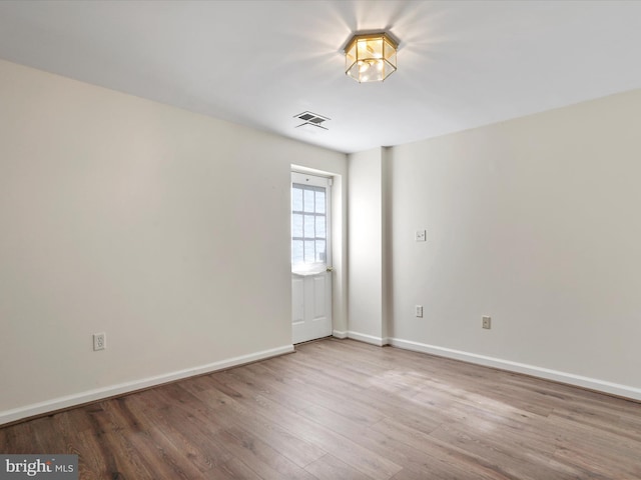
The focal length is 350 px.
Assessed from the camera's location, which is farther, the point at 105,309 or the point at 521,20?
the point at 105,309

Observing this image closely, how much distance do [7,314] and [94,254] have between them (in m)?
0.60

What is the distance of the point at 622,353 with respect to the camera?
2.67m

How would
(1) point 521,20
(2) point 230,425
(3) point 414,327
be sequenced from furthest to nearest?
(3) point 414,327, (2) point 230,425, (1) point 521,20

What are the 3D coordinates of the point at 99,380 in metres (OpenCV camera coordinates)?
(-1.60, 1.02, 2.57)

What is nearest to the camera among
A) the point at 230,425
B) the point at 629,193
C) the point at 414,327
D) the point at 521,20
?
the point at 521,20

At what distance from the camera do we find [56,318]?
2.40 meters

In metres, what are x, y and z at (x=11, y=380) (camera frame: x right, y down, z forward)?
(-1.95, 0.89, 2.23)

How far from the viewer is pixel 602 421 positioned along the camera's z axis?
2.27m

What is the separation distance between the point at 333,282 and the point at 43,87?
3.32 metres

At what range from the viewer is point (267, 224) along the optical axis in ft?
11.8

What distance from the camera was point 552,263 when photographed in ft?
9.79

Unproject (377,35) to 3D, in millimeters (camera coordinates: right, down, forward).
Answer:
(308, -1115, 1925)

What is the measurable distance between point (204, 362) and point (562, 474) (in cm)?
262

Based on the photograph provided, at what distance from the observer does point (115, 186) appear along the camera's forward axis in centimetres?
267

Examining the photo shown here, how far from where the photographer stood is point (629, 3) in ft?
5.51

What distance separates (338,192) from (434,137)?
4.25 ft

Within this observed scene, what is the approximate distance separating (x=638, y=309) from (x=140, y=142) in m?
3.99

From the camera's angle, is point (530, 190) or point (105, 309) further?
point (530, 190)

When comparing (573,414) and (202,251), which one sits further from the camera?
(202,251)

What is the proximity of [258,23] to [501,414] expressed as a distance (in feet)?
9.22

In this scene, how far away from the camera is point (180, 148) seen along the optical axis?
119 inches

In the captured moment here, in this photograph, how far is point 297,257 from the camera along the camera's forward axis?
13.5 ft
